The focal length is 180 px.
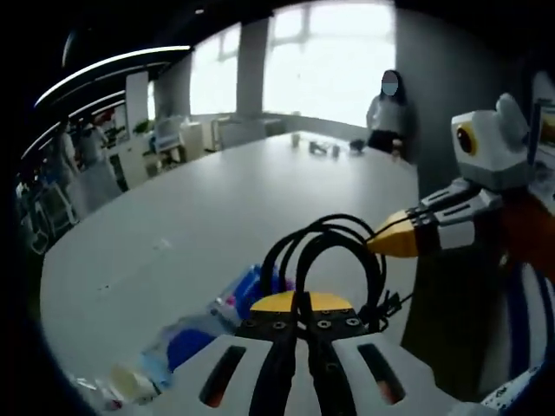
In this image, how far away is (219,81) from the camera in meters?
2.457

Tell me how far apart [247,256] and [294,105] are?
226.6cm

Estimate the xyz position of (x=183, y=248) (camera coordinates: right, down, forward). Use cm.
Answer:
(-29.1, 9.0, 41.0)

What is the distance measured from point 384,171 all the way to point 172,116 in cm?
285.7

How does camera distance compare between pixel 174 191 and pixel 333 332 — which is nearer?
pixel 333 332

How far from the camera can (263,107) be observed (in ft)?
7.629

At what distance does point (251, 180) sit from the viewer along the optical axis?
2.425ft

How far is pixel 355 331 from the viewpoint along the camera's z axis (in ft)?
0.206

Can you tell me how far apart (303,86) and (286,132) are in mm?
684

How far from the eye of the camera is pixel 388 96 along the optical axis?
4.168 feet

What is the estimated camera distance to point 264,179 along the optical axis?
0.753 m

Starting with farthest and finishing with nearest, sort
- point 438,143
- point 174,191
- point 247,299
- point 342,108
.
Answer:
1. point 342,108
2. point 438,143
3. point 174,191
4. point 247,299

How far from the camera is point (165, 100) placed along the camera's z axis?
3519mm

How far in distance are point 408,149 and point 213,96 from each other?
3.316 meters

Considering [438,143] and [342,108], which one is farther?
[342,108]

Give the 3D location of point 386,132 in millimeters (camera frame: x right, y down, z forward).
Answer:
(819, -736, 1401)

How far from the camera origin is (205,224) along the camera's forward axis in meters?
0.494
